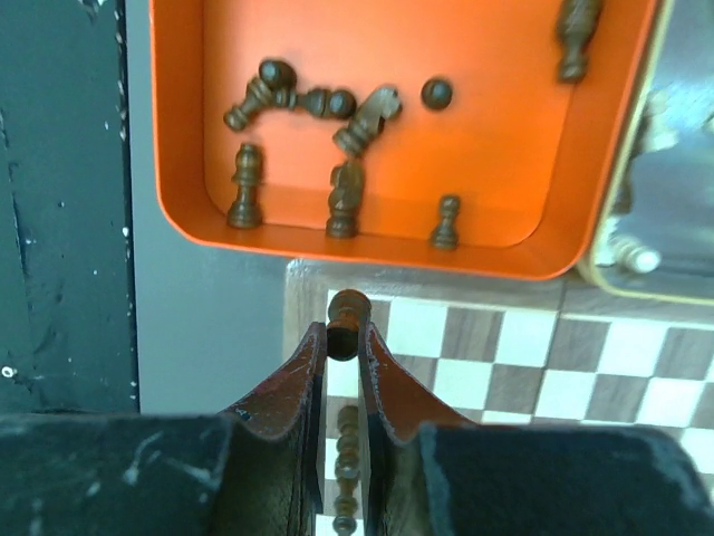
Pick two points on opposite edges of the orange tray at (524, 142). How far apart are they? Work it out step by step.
Real size ≈ 18.3 cm
Edge pixels: (155, 139), (617, 139)
Size in the image = 617 - 155 = 462 px
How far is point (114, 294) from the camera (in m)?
0.261
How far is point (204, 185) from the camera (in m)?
0.233
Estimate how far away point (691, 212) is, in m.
0.227
